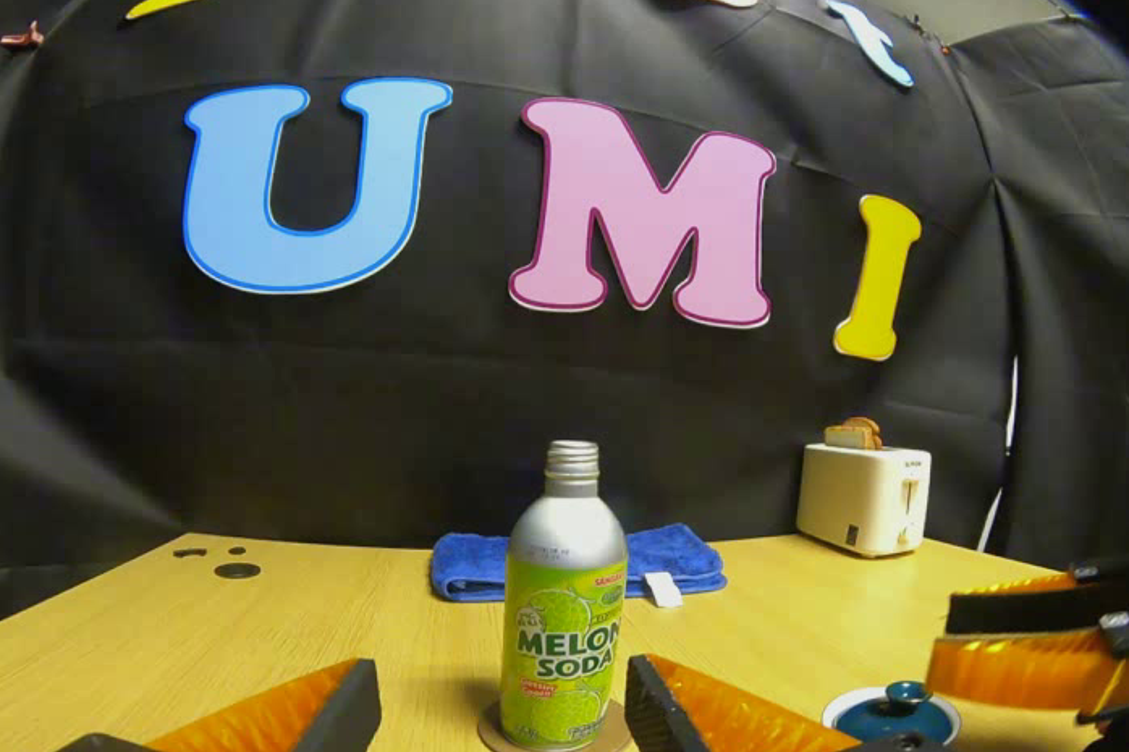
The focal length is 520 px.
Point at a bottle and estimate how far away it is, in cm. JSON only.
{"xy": [565, 605], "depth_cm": 23.3}
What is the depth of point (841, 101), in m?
0.55
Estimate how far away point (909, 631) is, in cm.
33.6
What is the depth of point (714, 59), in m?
0.53
